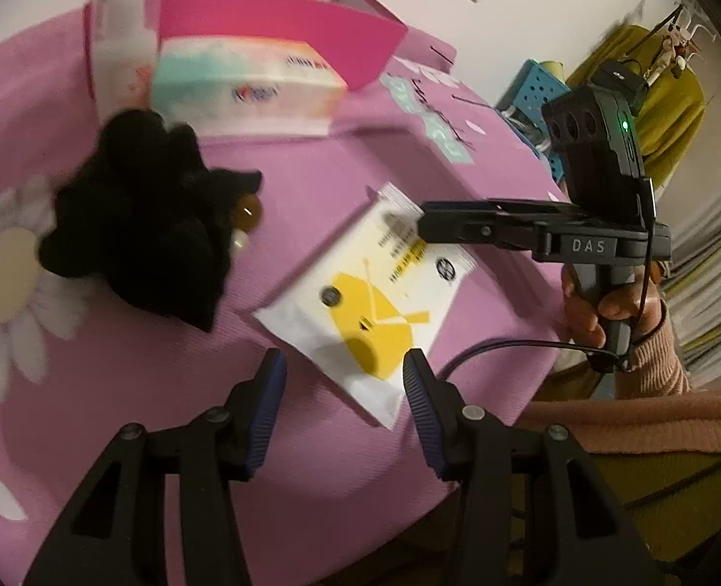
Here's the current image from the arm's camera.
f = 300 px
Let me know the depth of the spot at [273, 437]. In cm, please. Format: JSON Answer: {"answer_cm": 11.2}
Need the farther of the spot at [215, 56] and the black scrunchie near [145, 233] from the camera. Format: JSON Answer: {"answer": "spot at [215, 56]"}
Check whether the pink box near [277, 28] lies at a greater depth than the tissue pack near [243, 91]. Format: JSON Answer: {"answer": true}
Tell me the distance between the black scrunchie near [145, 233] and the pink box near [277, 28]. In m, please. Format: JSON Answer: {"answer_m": 0.201}
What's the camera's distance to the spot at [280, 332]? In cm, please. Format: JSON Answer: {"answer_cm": 13.1}
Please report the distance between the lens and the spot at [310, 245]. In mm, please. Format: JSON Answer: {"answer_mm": 160}
